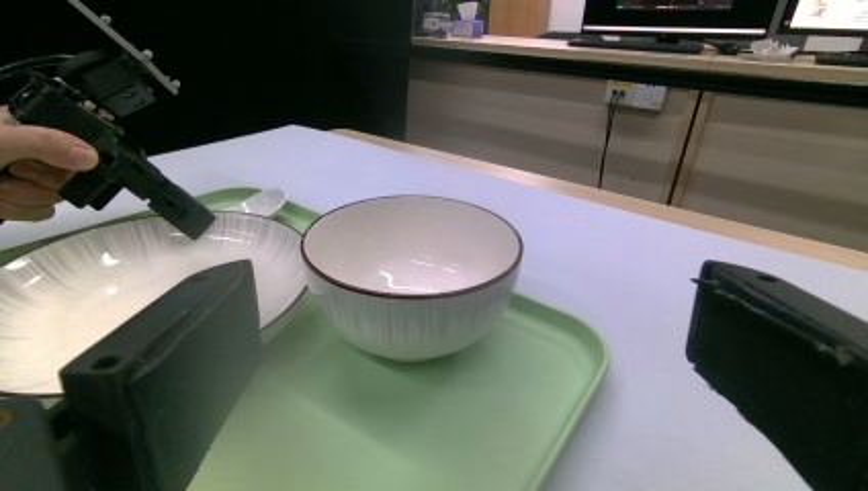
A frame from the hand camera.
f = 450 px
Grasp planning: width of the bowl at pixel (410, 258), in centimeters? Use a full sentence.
The true width of the bowl at pixel (410, 258) is 10.1 centimeters.
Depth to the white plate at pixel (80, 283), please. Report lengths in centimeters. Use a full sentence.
The camera is separated from the white plate at pixel (80, 283) by 29.7 centimeters.
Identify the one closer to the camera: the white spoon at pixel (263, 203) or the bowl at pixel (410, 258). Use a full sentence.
Of the white spoon at pixel (263, 203) and the bowl at pixel (410, 258), the camera is closer to the bowl.
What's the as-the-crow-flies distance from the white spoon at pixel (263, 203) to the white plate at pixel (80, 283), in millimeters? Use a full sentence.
The white spoon at pixel (263, 203) and the white plate at pixel (80, 283) are 144 millimeters apart.
